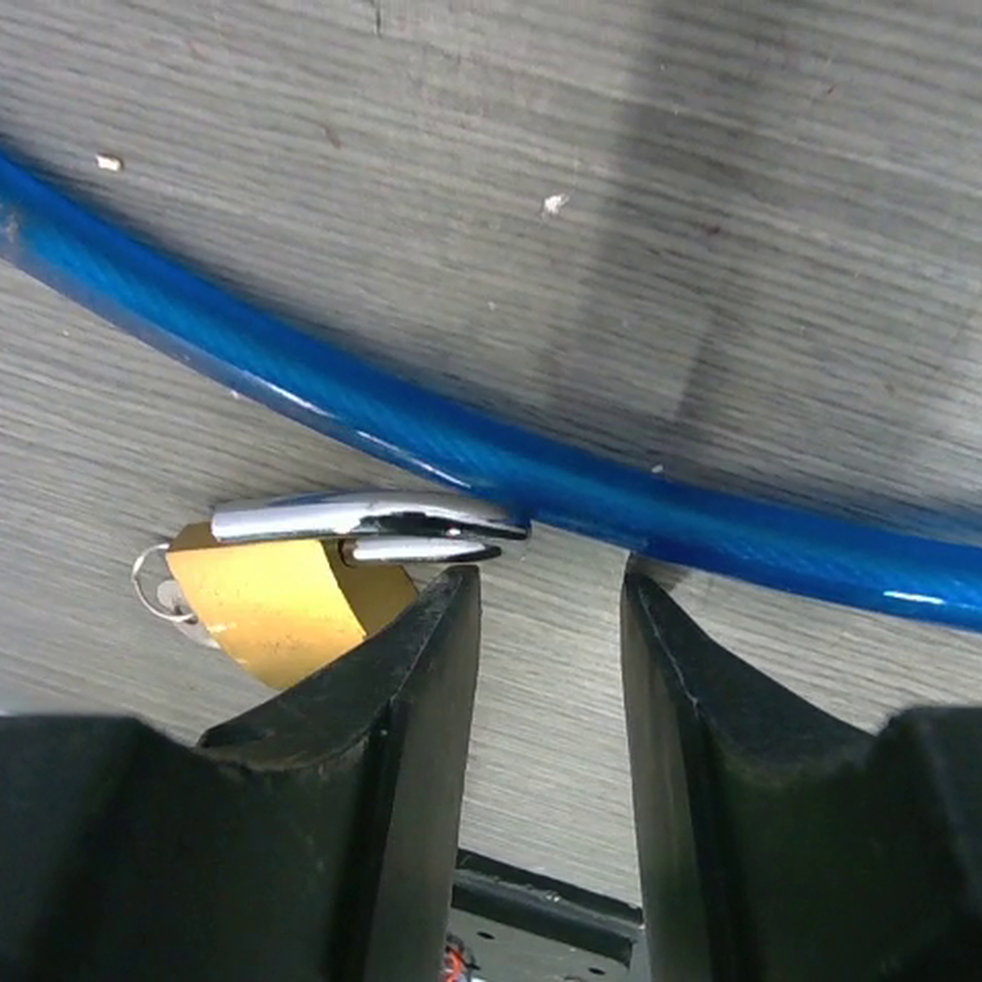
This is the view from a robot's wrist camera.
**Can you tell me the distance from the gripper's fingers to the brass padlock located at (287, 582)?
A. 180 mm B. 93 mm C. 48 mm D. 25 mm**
C

